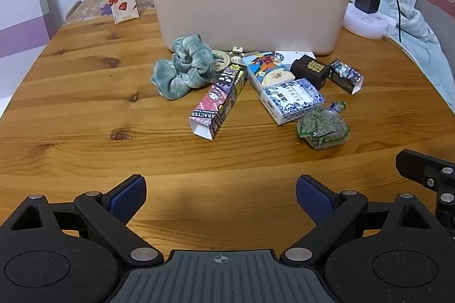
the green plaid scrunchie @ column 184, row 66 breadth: 8.5 centimetres.
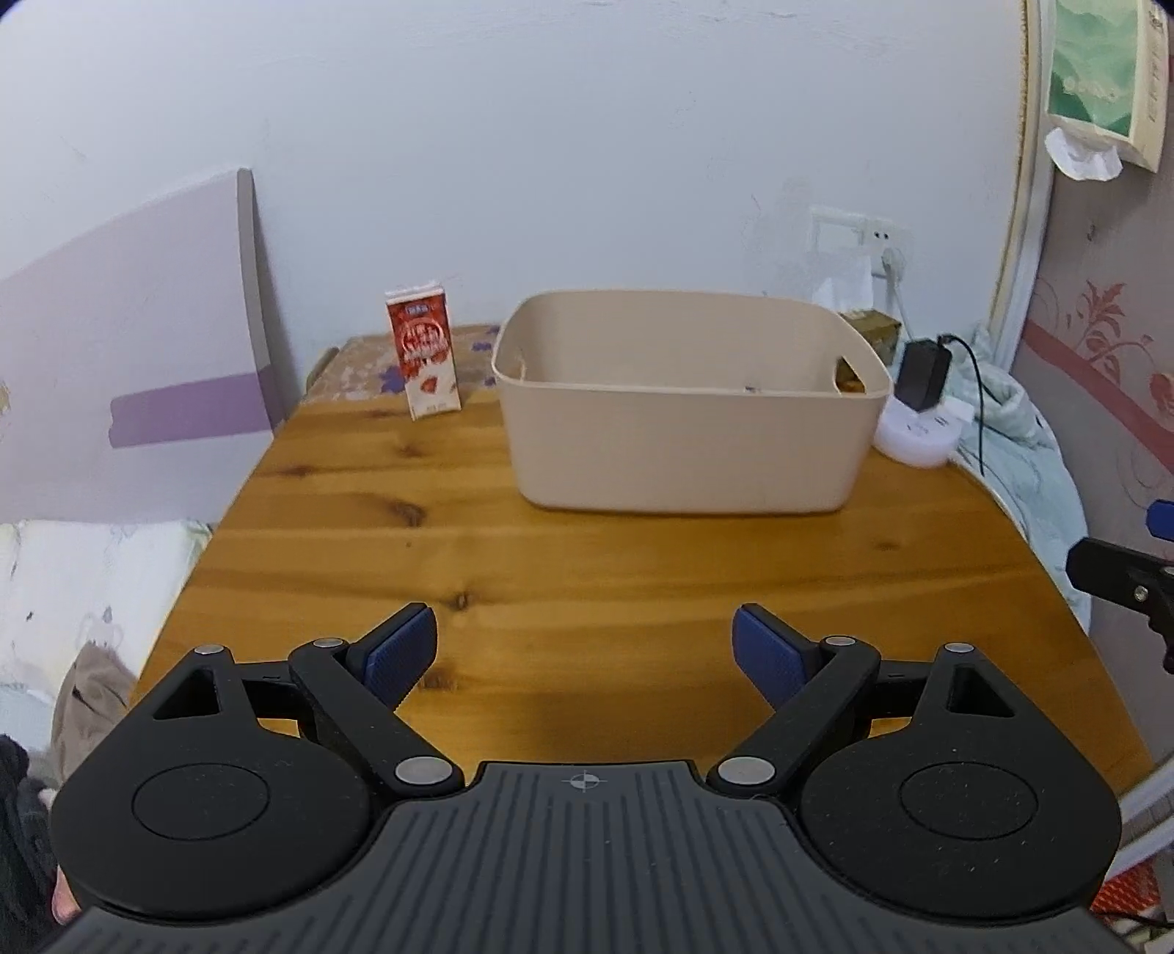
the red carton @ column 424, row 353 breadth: 5.4 centimetres.
